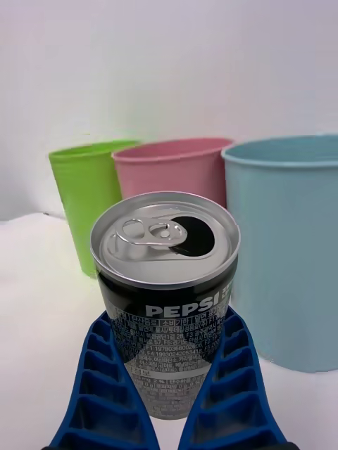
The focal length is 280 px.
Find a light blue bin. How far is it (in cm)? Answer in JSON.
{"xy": [285, 208], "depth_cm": 22.9}
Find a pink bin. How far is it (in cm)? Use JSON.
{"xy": [202, 166], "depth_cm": 30.6}
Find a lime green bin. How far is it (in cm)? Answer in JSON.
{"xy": [84, 183], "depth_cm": 42.0}
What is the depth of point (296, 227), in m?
0.232
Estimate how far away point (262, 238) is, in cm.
25.6
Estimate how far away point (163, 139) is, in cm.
48.5
